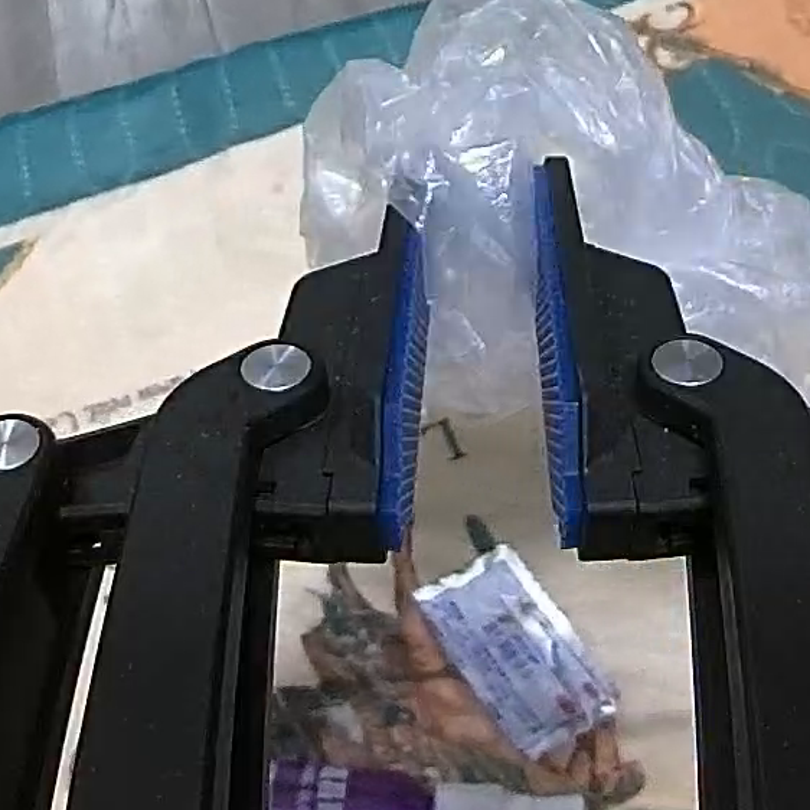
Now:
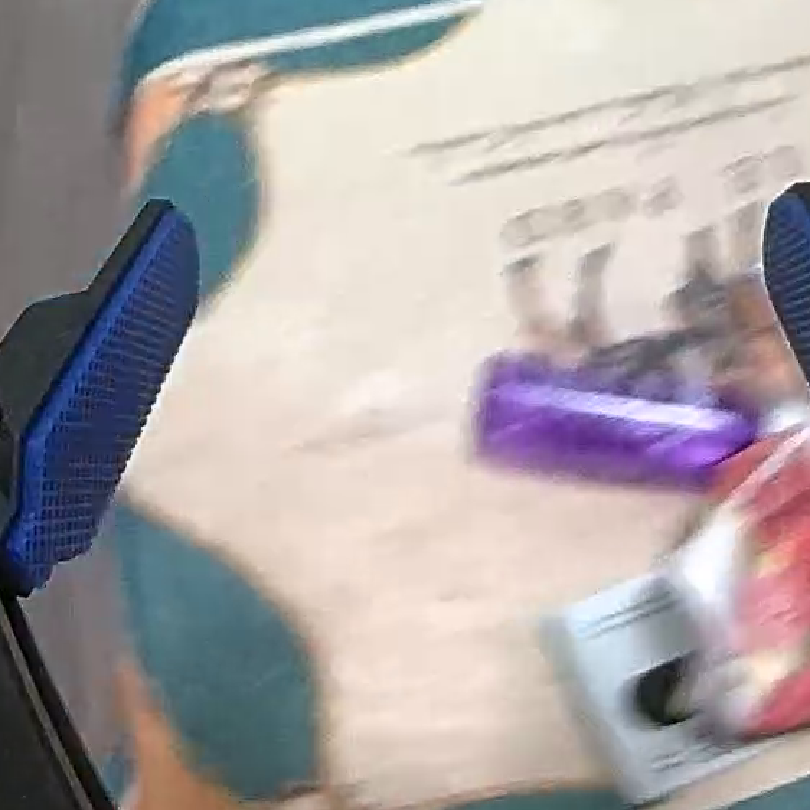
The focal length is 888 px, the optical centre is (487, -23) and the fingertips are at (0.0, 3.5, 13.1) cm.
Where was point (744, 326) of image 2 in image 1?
[408, 670]
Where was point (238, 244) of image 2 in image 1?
out of view
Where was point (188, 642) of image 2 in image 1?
out of view
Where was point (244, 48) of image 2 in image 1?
out of view
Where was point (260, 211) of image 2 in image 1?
out of view
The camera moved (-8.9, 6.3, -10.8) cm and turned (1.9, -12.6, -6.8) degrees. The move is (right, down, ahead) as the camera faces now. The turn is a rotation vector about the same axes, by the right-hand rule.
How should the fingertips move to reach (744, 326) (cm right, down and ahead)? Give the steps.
In image 1: (408, 670)
Lens distortion: too large to triangulate
Depth ≈ 28.4 cm
Right of the camera ≈ 9.0 cm
Down from the camera ≈ 12.2 cm
From the fingertips = (right, down, depth) - fingertips = (9.0, 12.2, 28.4) - (0.0, 3.5, 13.1) = (9.0, 8.7, 15.3) cm
Would closing now pinch that exact spot? no
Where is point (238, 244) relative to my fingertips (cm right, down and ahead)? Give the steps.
In image 1: out of view, so can't triangulate
Depth ≈ 31.5 cm
Right of the camera ≈ -9.4 cm
Down from the camera ≈ 10.1 cm
From the fingertips = (right, down, depth) - fingertips = (-9.4, 10.1, 31.5) - (0.0, 3.5, 13.1) = (-9.4, 6.6, 18.4) cm
Would closing now pinch that exact spot? no
